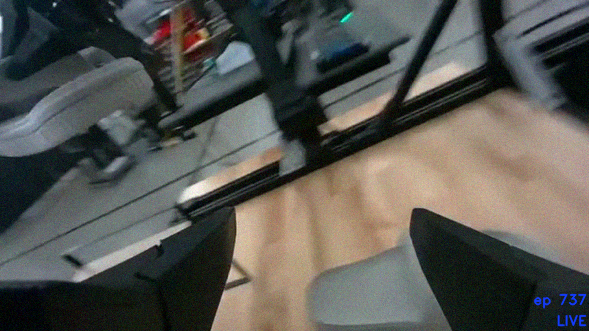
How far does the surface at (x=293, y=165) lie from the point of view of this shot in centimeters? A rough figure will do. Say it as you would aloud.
Sixty-two centimetres

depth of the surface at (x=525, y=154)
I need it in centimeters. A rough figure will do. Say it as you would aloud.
Forty-one centimetres

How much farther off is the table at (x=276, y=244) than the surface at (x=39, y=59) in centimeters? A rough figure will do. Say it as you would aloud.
Twenty-five centimetres

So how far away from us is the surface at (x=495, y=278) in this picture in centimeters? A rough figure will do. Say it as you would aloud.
Seven centimetres

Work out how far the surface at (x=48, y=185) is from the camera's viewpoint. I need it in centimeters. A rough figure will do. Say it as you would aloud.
Four hundred one centimetres

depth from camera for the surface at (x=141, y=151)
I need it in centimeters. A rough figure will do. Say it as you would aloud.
Three hundred ninety-eight centimetres

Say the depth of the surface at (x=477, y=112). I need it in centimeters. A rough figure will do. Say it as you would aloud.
Fifty-two centimetres

